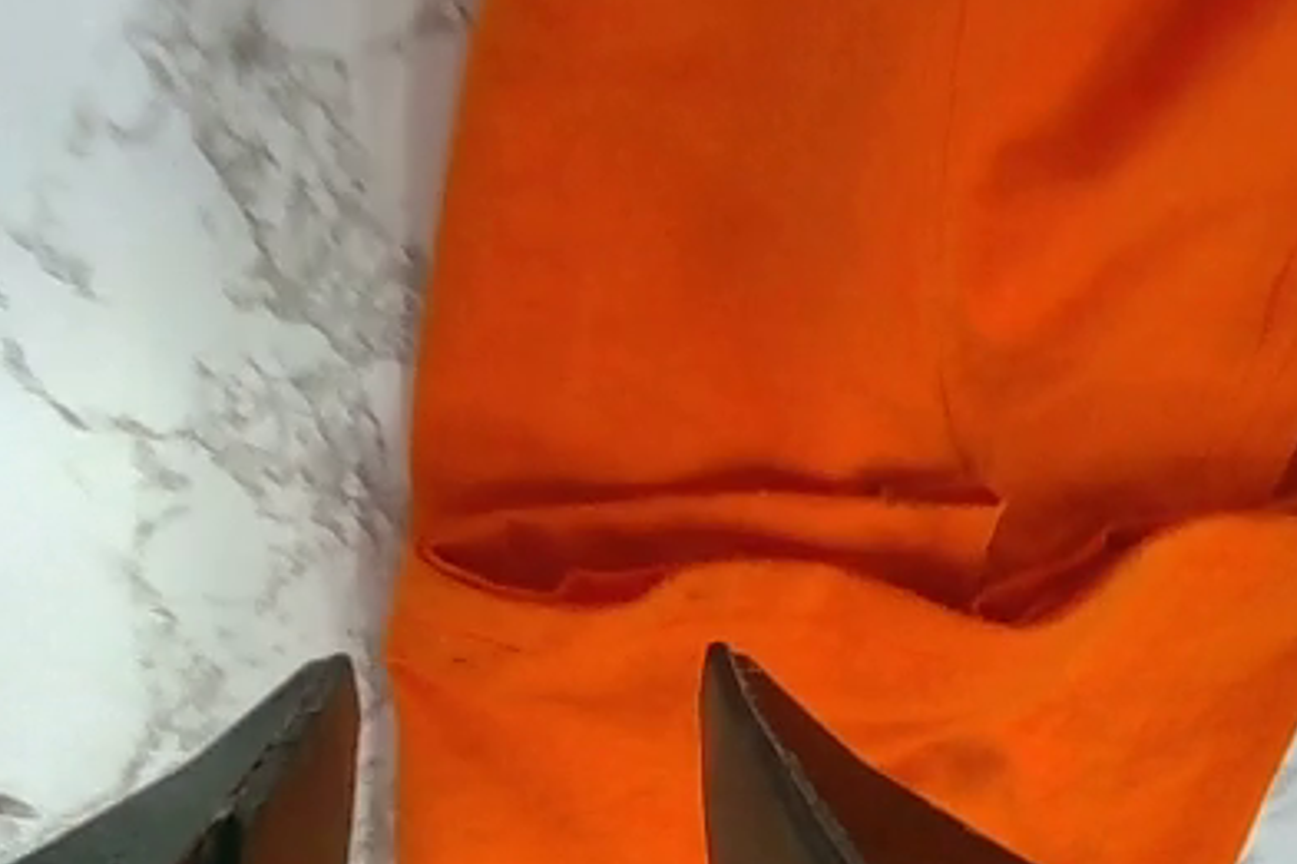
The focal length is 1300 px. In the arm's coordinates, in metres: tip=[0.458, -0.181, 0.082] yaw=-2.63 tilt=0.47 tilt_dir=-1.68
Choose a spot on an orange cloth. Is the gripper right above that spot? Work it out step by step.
Orange cloth: pixel (994, 120)
Spot straight below the gripper: (414, 450)
Error right in the picture ≈ 0.092 m
Error up in the picture ≈ 0.045 m
Picture right, in the arm's axes = (cos(yaw), sin(yaw)) = (cos(-2.63), sin(-2.63)) = (-0.872, -0.490)
Picture up, in the arm's axes = (-sin(yaw), cos(yaw)) = (0.490, -0.872)
Move = error right * picture right + error up * picture up = 0.092 * (-0.872, -0.490) + 0.045 * (0.490, -0.872) = (-0.058, -0.084) m
New position = tip + move = (0.458, -0.181) + (-0.058, -0.084) = (0.400, -0.265) m
Distance to move = sqrt((-0.058)^2 + (-0.084)^2) = 0.102 m
Lined up (within 0.02 m)? 0.102 >= 0.02, so no
